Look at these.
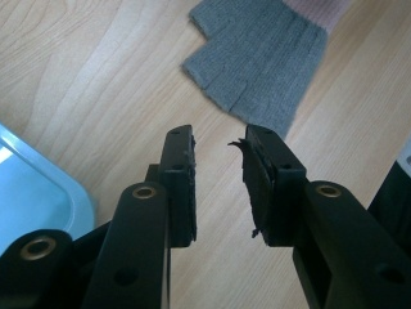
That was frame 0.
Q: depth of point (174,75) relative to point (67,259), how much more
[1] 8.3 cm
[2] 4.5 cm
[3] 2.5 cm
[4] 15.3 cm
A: 4
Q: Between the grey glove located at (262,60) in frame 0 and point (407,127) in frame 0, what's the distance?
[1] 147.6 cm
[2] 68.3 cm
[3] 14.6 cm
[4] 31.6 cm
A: 3
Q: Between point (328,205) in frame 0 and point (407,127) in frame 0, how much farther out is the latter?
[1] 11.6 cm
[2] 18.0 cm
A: 2
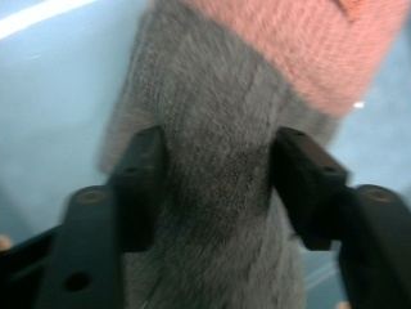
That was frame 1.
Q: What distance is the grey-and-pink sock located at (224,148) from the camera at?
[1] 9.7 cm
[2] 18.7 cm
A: 1
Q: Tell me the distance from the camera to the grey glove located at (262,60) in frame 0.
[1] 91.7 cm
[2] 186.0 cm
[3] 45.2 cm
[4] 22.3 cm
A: 4
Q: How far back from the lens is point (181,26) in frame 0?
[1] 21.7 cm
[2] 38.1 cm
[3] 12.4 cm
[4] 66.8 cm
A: 1
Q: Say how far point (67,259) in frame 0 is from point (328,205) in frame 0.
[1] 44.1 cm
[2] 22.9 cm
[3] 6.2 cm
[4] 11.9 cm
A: 3
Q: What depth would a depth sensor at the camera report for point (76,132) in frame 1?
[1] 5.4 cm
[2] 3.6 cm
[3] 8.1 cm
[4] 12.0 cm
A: 4
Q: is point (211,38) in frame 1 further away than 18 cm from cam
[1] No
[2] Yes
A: 1
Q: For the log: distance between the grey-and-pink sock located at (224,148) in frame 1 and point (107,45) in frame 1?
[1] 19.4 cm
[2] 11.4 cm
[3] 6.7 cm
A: 3
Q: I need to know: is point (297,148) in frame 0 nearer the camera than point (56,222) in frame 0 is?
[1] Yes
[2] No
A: 2
